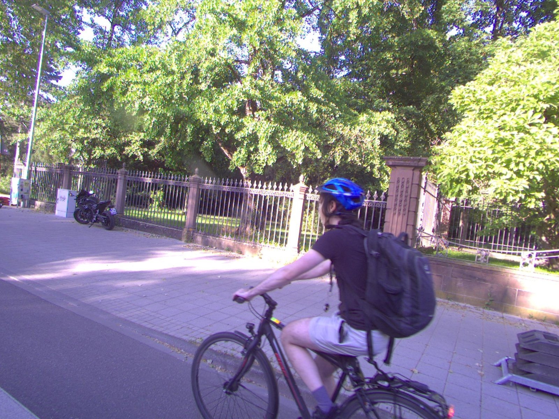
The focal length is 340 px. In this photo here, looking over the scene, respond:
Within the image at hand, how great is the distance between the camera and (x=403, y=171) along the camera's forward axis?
24.1 feet

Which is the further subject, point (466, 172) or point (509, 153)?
point (466, 172)

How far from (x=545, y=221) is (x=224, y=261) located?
774 cm

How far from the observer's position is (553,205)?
773 centimetres

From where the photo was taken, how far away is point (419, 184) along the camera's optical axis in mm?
7210

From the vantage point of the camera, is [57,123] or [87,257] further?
[57,123]

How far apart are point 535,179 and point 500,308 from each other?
2.57 meters

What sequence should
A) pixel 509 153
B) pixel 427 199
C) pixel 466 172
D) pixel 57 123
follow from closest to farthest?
pixel 509 153
pixel 466 172
pixel 427 199
pixel 57 123

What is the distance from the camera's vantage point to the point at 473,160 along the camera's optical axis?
18.2 feet

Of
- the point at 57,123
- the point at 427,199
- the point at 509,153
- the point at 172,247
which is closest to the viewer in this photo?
the point at 509,153

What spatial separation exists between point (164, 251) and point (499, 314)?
7.57m

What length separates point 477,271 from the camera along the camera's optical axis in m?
6.59

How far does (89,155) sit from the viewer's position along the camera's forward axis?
19.0 metres

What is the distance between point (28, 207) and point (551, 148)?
19.0 meters

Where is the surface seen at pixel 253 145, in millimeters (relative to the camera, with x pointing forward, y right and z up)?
(10103, -755, 1800)

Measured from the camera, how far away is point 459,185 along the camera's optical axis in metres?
5.72

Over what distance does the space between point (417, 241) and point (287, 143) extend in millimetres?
7738

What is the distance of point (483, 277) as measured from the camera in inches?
259

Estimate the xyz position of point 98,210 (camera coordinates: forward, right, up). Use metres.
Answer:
(11.19, -5.87, -0.03)

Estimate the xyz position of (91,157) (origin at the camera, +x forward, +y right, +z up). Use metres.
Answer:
(16.21, -8.78, 2.34)

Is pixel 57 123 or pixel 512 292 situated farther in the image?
pixel 57 123

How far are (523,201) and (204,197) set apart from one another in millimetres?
7883

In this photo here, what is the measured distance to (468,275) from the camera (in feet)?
21.8
